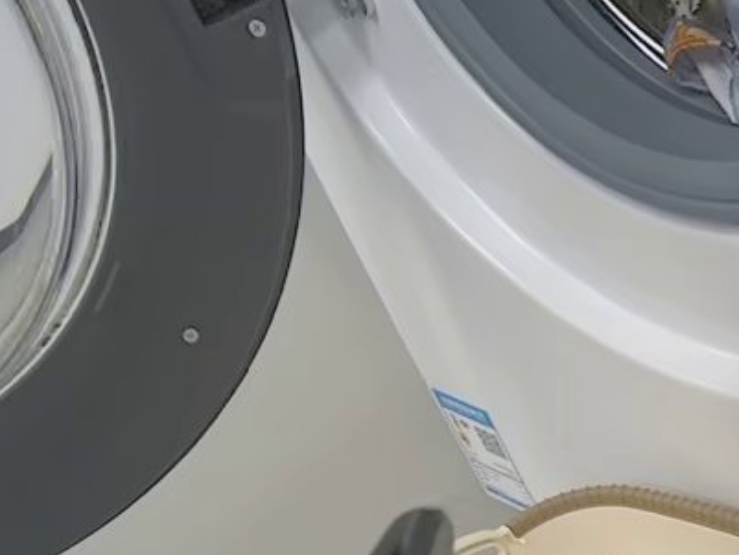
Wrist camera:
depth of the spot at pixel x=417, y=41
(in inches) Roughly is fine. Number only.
17
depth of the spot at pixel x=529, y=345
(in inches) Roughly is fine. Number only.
19
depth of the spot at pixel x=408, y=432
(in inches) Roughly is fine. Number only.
32
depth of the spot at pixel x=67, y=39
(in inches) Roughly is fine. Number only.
17
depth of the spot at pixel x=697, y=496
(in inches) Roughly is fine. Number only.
17
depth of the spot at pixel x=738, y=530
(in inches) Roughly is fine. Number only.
16
